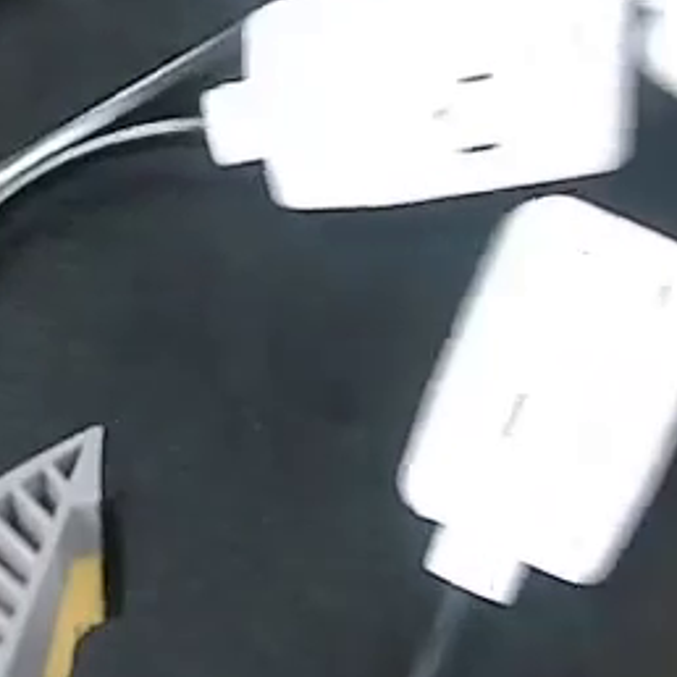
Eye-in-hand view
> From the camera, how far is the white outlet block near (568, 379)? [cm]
about 18.3 centimeters
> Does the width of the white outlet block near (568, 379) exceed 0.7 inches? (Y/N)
Y
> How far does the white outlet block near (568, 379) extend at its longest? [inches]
about 2.5 inches
